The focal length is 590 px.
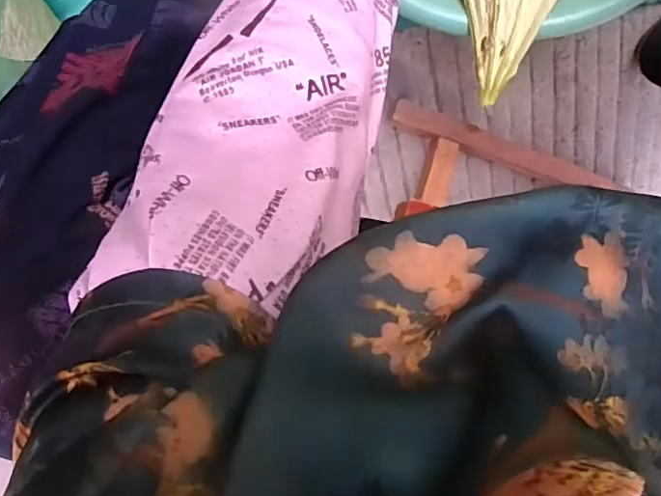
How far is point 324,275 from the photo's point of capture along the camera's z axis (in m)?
0.195

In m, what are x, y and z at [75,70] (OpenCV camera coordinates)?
(-0.136, -0.087, 0.277)

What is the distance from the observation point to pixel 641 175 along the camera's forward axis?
0.640m

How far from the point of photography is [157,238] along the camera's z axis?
0.197 meters

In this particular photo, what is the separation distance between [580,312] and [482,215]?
54 mm

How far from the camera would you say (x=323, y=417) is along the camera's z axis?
16.3 centimetres

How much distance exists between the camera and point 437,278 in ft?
0.626

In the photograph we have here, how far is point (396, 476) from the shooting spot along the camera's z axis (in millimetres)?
157

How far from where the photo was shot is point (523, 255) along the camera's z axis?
0.640 feet

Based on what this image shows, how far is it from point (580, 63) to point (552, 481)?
1.721ft

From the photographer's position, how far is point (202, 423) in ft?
0.479

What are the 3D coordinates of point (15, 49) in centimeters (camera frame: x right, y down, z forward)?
(-29.7, -16.9, 46.6)

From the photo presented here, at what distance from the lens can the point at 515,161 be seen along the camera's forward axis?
23.95 inches

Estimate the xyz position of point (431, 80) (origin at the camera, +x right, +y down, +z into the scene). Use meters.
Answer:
(0.100, -0.171, 0.581)
